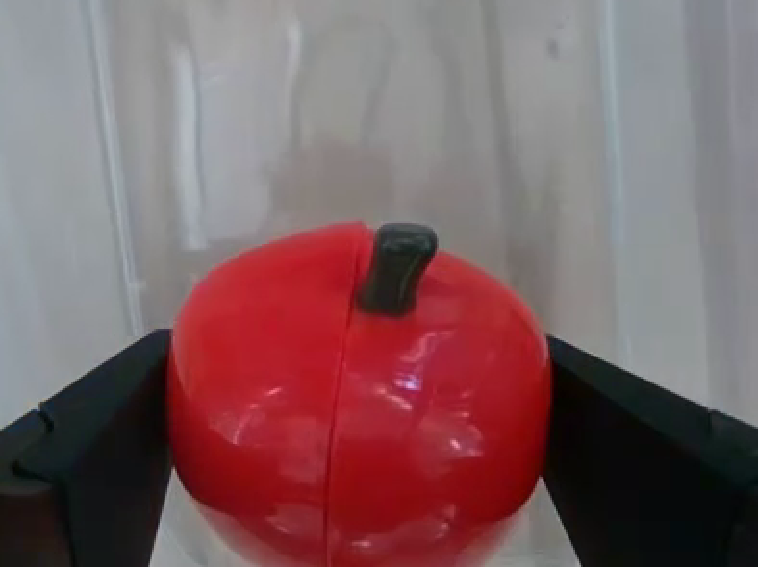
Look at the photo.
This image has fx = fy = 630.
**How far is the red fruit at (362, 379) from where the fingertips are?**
approx. 3.1 centimeters

